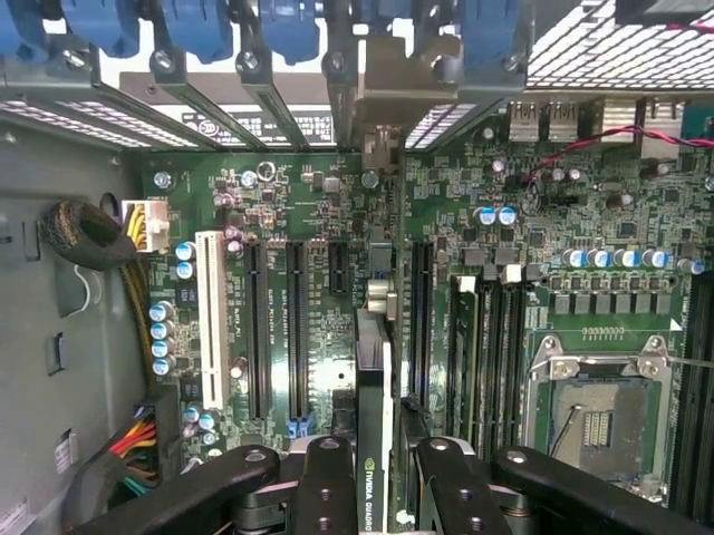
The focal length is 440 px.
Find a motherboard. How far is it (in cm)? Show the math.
Location: (539, 287)
Edges: (151, 284), (686, 326)
Span in the image = sqrt((686 - 151)^2 + (326 - 284)^2) = 537 px
Real span ≈ 27.4 cm
Distance = focal length * real span / span in the image = 440 * 27.4 / 537 = 22.5 cm
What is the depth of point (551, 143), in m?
0.210
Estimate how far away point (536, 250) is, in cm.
21.9
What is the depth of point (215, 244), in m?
0.205
